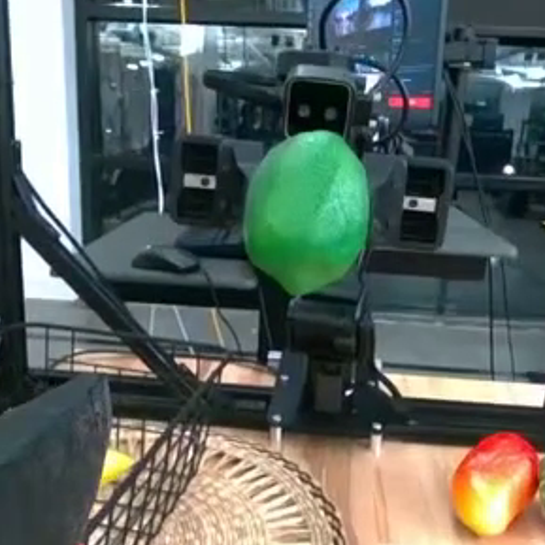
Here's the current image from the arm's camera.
the red-yellow mango depth value:
511mm
the lime aperture needed:
64mm
the lime at (306, 210) ↔ the red-yellow mango at (495, 485) distance:
342mm
